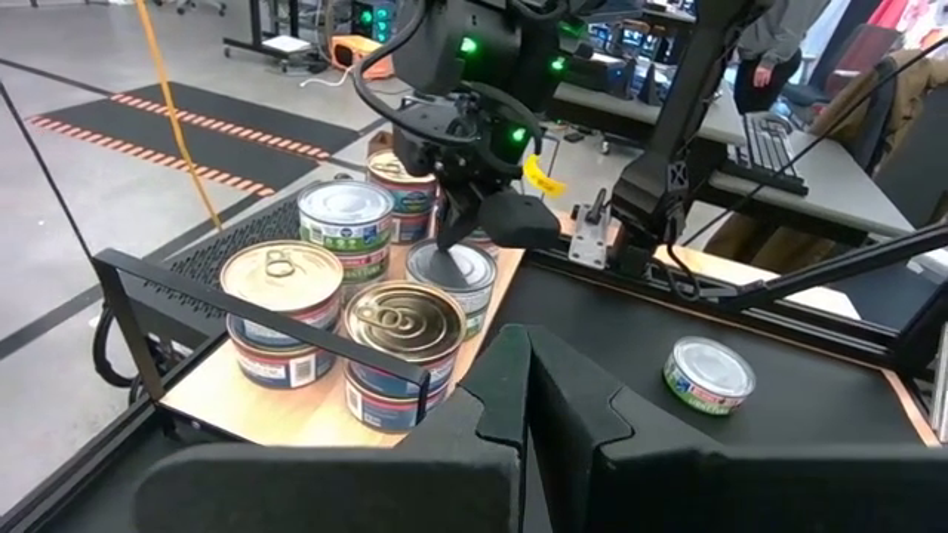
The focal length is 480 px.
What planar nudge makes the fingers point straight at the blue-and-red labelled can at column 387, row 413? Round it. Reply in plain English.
3 inches to the left and 6 inches down, roughly.
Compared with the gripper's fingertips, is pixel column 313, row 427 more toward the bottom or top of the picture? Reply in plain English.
Pixel column 313, row 427 is closer to the bottom edge than the gripper's fingertips.
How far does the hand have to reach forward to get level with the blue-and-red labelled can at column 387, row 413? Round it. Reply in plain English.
Estimated 7 inches.
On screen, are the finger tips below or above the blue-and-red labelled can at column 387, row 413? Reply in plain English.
In the photo, the finger tips are above the blue-and-red labelled can at column 387, row 413.
